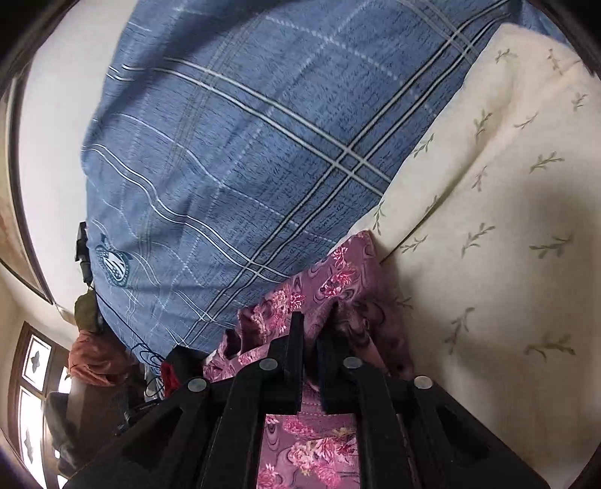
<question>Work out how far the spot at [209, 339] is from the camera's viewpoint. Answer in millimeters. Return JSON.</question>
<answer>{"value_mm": 385}</answer>
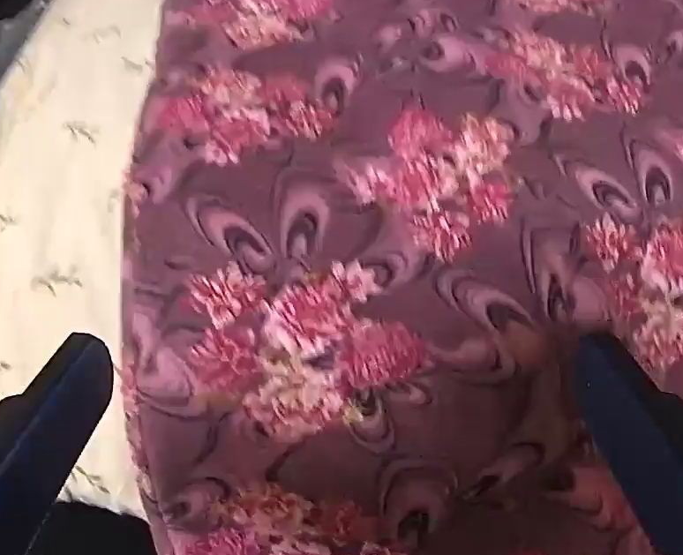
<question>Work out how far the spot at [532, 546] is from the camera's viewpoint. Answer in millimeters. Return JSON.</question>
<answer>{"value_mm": 154}</answer>
